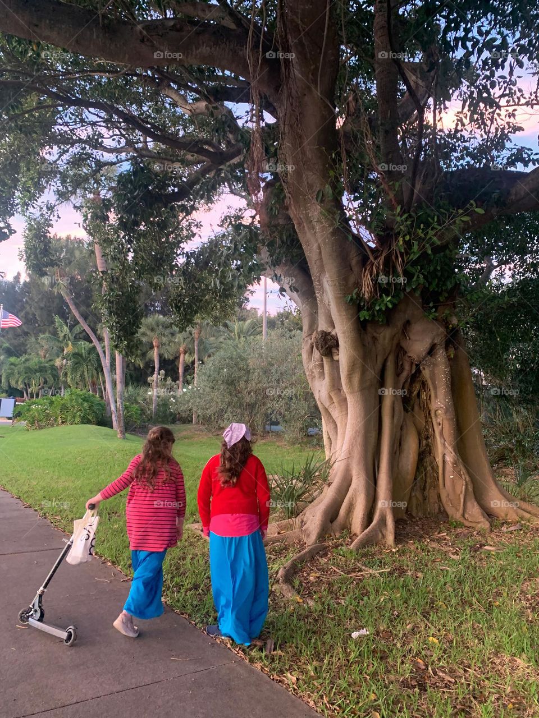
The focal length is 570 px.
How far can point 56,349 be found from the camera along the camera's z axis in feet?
133

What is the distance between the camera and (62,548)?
693 cm

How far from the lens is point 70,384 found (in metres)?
35.9

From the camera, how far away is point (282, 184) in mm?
7445

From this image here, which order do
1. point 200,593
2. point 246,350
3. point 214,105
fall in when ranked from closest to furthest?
1. point 200,593
2. point 214,105
3. point 246,350

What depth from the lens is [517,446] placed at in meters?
11.6

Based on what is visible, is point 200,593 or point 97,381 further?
point 97,381

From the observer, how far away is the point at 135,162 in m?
9.89

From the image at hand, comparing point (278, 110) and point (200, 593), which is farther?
point (278, 110)

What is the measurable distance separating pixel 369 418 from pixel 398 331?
1.28 meters

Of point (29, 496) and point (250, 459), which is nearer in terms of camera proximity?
point (250, 459)

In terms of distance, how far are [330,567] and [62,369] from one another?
35871 millimetres

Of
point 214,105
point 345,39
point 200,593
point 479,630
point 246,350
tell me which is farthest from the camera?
point 246,350

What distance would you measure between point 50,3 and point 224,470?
543 cm

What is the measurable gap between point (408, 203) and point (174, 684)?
5.86 metres

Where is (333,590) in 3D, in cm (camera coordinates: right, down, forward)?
(59, 215, 530)

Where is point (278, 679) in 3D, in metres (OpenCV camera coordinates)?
(0.06, 2.11, 3.75)

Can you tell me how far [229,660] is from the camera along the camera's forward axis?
398 cm

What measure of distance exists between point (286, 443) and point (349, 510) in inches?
516

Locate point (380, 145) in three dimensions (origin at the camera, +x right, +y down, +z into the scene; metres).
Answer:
(1.42, -2.72, 7.26)

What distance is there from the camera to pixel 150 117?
38.1 ft

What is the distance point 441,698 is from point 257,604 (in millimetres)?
1435

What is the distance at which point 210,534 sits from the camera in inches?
172
